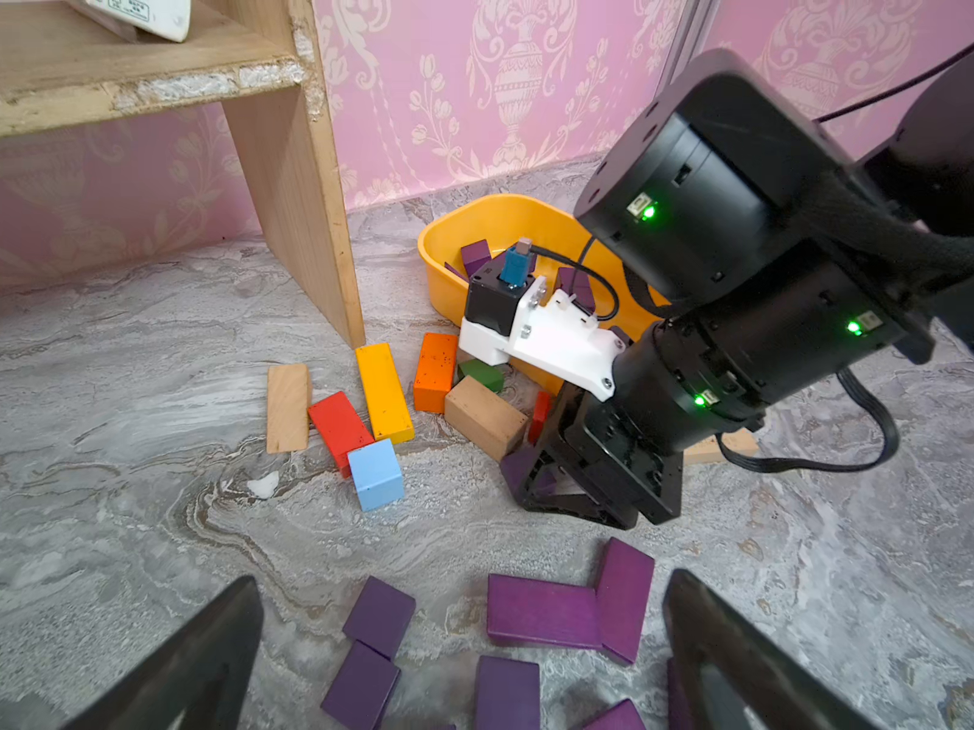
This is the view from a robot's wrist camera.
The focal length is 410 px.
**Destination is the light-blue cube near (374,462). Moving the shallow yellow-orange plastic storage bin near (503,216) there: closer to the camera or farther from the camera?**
closer

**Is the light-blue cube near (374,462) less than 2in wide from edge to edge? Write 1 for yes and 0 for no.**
1

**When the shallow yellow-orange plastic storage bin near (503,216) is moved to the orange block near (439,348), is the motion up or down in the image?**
down

